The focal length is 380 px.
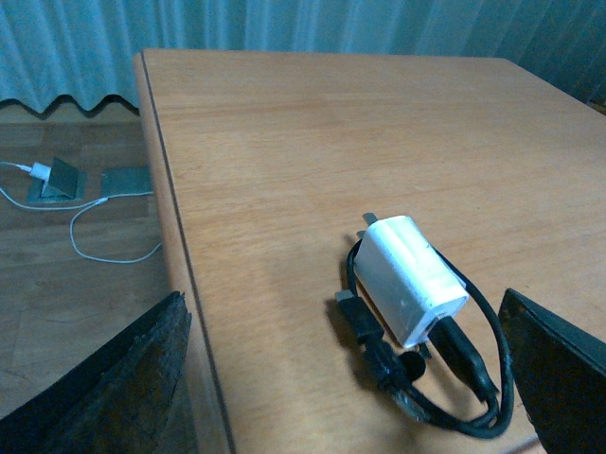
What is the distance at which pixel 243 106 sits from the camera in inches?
12.69

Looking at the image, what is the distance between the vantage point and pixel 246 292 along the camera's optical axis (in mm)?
183

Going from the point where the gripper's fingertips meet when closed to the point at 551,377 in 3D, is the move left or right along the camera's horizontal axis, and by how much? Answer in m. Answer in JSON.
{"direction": "right", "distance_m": 0.045}

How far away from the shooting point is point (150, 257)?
0.86 meters

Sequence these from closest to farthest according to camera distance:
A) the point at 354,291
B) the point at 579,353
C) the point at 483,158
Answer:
the point at 579,353
the point at 354,291
the point at 483,158

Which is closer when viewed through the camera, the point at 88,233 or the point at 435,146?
the point at 435,146

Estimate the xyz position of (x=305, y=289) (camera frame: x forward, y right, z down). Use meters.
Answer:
(0.190, 0.001, 0.029)

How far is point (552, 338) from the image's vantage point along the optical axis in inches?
3.19

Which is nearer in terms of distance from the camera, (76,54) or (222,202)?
(222,202)

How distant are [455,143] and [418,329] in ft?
0.76

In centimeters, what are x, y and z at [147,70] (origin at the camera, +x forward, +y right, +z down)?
(34.4, -14.3, -14.9)

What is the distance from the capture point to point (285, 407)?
14.6 centimetres

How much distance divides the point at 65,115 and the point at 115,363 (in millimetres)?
1433

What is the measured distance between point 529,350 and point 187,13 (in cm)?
129.2

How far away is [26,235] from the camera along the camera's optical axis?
0.85m

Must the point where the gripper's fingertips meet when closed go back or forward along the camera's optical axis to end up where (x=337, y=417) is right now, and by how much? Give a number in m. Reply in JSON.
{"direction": "forward", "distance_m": 0.044}

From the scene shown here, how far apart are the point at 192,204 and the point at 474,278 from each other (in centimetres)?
16.8

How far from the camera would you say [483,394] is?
0.455ft

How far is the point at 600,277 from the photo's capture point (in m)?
0.23

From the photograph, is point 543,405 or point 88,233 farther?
point 88,233

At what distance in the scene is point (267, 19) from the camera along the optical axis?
1.11 metres

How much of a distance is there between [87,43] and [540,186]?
4.100ft

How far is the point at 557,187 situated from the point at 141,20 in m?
1.19

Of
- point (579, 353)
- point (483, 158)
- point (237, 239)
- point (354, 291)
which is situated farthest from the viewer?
point (483, 158)

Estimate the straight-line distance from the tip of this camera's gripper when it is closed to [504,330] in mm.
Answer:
44

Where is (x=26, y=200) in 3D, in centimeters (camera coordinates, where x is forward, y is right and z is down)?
(92.2, -68.2, -8.0)

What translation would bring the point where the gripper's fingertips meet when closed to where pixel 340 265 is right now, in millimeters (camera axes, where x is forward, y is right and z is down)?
(105, 12, -4)
